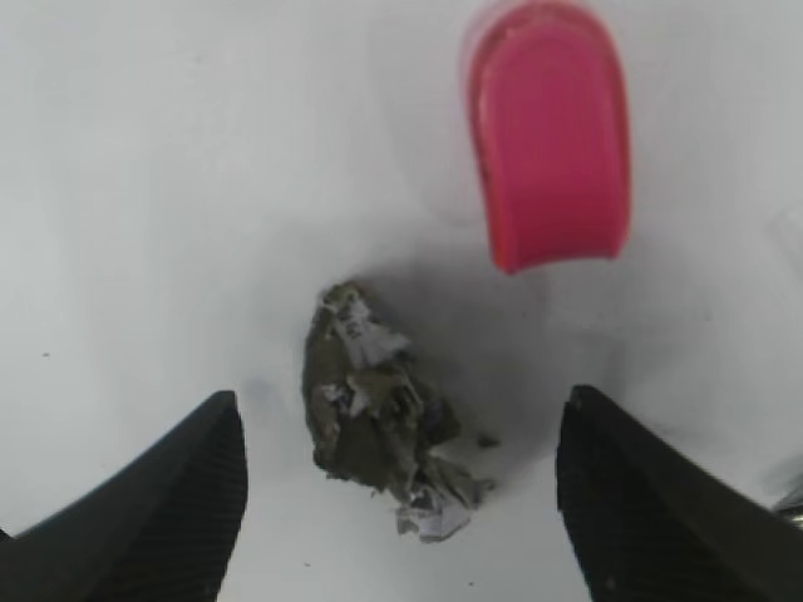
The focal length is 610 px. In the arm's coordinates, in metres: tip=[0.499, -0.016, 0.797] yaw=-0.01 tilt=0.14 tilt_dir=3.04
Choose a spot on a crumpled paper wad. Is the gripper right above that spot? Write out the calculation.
Crumpled paper wad: at (375, 408)
Where the gripper would land: (397, 406)
Error right in the picture ≈ -0.002 m
Error up in the picture ≈ 0.007 m
Picture right, in the arm's axes = (cos(yaw), sin(yaw)) = (cos(-0.01), sin(-0.01)) = (1.000, -0.010)
Picture up, in the arm's axes = (-sin(yaw), cos(yaw)) = (0.010, 1.000)
Move = error right * picture right + error up * picture up = -0.002 * (1.000, -0.010) + 0.007 * (0.010, 1.000) = (-0.002, 0.007) m
New position = tip + move = (0.499, -0.016) + (-0.002, 0.007) = (0.497, -0.009) m
Length of the move = sqrt((-0.002)^2 + 0.007^2) = 0.007 m
Lined up (within 0.02 m)? 0.007 < 0.02, so yes
